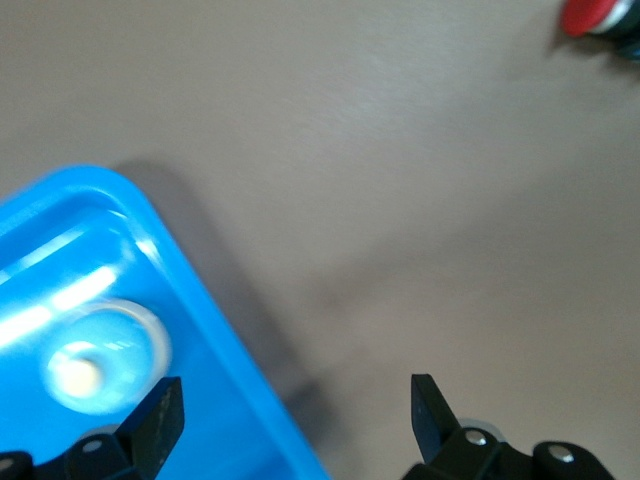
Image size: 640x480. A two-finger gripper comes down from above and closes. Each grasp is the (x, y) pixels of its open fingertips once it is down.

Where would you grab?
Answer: [[69, 297], [157, 401]]

